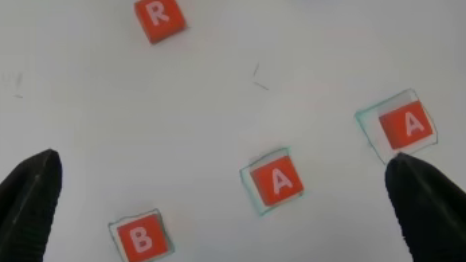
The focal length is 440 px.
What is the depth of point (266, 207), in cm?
33.9
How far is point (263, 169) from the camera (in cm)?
32.8
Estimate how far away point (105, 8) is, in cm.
33.7
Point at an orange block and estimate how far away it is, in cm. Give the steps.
Location: (404, 122)
Endpoints: (385, 134), (426, 116)
Size in the image = sqrt((426 - 385)^2 + (134 - 116)^2) = 45 px
True size ≈ 3.3 cm
Depth = focal length * true size / size in the image = 440 * 3.3 / 45 = 32.3 cm
